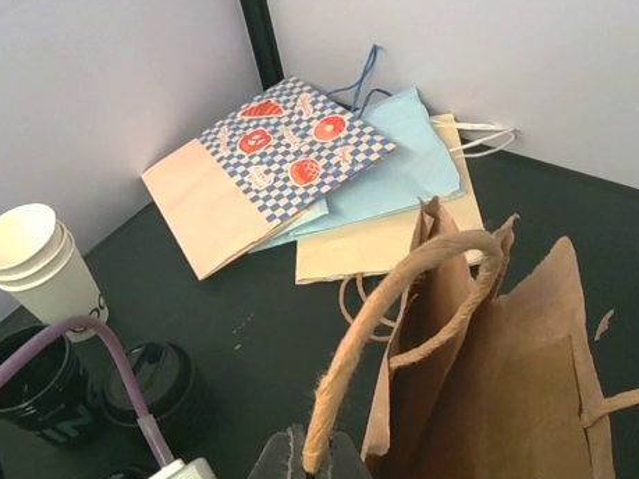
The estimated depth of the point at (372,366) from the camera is 50.4 centimeters.
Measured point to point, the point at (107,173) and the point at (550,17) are 58.6 centimeters apart.
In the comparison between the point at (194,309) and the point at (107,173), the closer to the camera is the point at (194,309).
